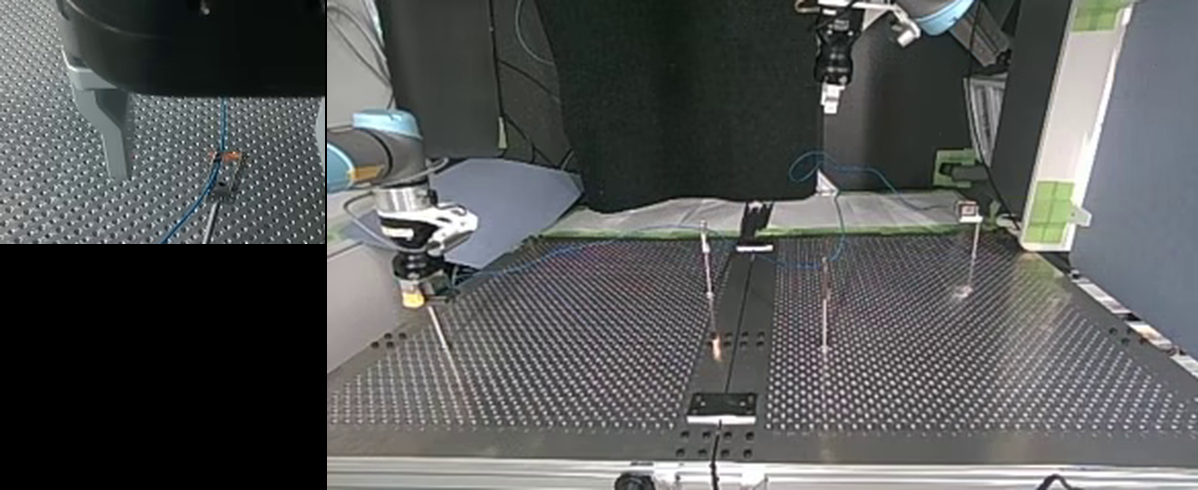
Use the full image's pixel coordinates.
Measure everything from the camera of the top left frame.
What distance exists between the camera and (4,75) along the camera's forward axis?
0.814 m

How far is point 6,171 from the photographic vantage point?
26.41 inches

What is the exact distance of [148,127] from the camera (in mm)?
762

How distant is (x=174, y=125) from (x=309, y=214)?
0.223m

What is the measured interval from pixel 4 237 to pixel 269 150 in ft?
1.195

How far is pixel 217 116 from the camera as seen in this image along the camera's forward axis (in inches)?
31.40

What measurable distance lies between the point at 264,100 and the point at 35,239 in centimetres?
41.3

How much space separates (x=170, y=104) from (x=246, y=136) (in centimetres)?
12.3

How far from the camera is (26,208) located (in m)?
0.630

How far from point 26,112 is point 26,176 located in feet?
0.394

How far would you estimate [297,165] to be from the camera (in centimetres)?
73.3

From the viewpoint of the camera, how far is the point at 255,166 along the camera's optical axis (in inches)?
28.45

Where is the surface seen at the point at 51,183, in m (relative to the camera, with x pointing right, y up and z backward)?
(-0.133, -0.074, -0.663)

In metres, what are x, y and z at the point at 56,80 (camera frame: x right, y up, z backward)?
(-0.156, 0.061, -0.821)

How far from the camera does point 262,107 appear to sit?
824 millimetres

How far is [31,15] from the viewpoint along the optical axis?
95.0cm

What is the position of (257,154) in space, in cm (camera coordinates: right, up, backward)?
(12.9, -4.4, -74.2)
